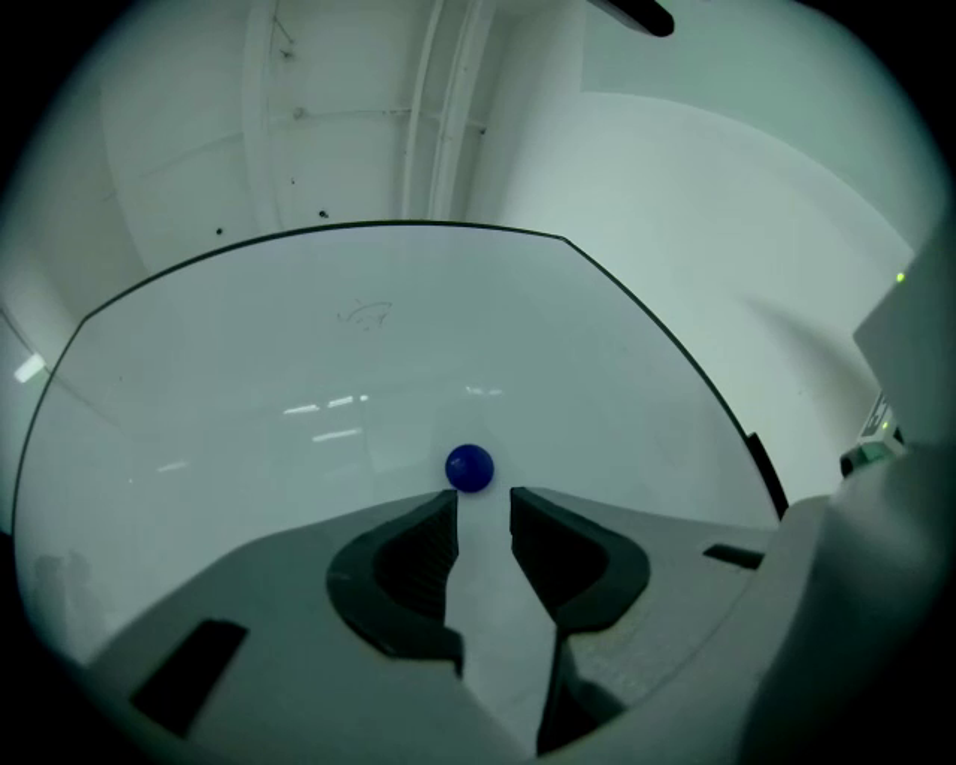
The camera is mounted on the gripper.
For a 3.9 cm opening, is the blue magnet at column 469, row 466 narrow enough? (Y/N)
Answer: Y
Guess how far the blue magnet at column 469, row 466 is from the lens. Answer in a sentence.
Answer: The blue magnet at column 469, row 466 is at a depth of 12.6 cm.
